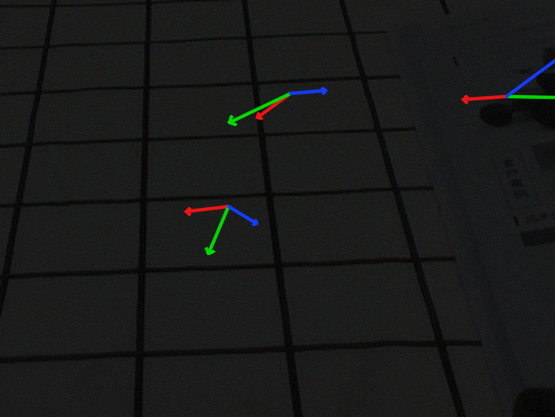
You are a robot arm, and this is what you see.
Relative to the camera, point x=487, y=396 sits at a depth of 31.8 cm.
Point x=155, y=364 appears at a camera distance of 32.2 cm.
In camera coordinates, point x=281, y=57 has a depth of 46.8 cm.
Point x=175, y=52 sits 47.0 cm from the camera.
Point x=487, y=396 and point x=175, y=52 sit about 23.0 cm from each other.
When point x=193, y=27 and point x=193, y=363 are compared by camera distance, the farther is point x=193, y=27.
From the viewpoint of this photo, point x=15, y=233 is 37.1 cm away.
